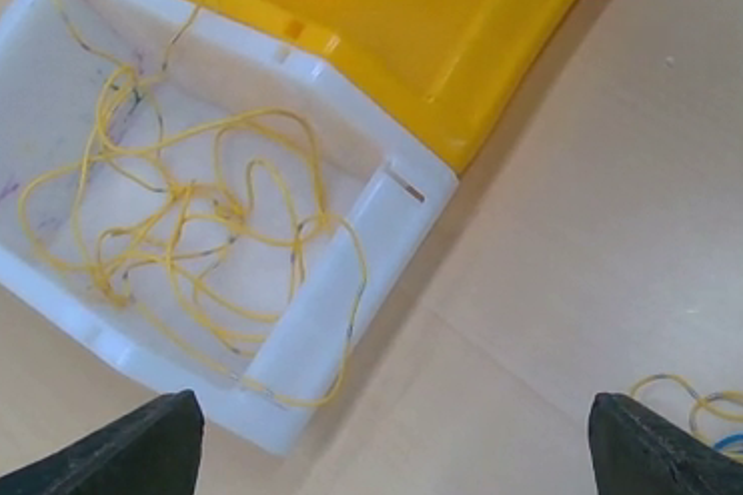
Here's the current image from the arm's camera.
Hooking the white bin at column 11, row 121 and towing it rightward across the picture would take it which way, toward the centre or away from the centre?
toward the centre
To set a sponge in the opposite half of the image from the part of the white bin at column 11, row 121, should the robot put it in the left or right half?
right
